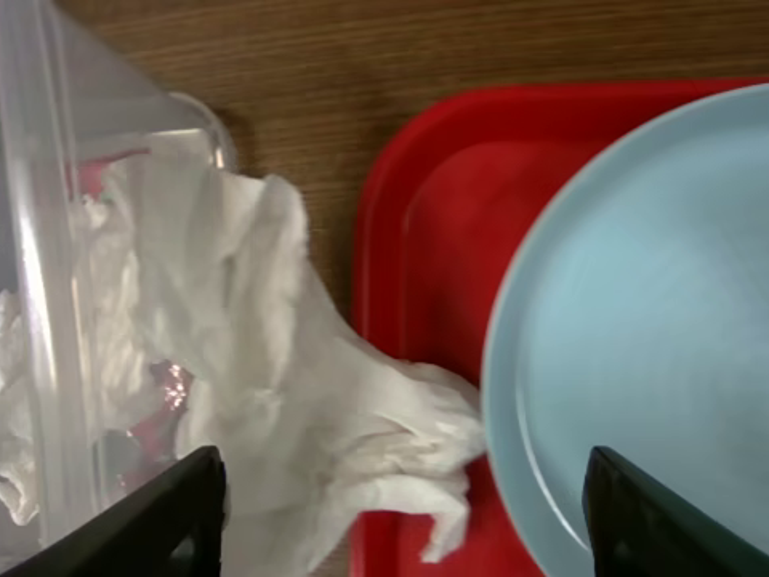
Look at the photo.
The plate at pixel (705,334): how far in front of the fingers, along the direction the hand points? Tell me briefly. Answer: Still 3.1 inches.
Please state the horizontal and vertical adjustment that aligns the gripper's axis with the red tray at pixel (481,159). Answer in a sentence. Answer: You'd go 1.0 inches right and 1.3 inches up.
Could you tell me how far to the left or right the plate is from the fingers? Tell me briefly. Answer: Maybe 3.9 inches right.
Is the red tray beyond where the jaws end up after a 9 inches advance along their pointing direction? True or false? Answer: false
